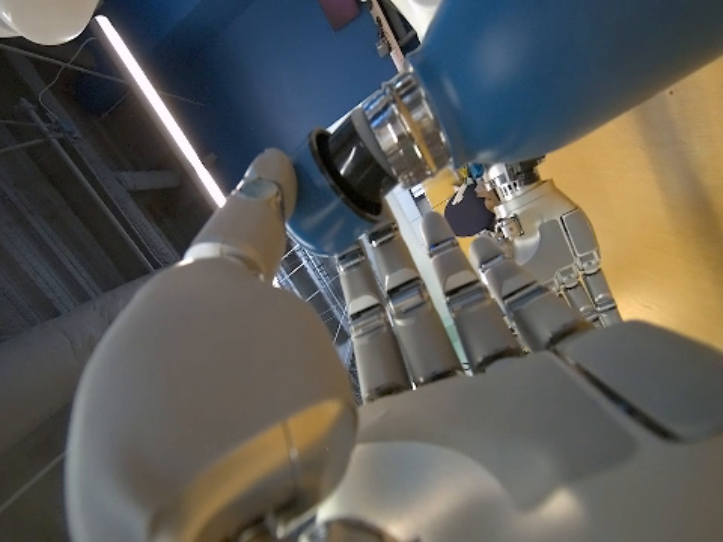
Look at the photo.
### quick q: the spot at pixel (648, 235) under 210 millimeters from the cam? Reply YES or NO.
NO

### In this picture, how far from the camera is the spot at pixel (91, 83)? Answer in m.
2.945 meters

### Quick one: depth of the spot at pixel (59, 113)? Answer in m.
2.665 meters

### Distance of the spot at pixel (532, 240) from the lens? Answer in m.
0.378 meters

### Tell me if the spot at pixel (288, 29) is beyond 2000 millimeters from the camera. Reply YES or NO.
YES

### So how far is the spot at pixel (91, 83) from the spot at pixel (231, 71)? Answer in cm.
127.0 centimeters

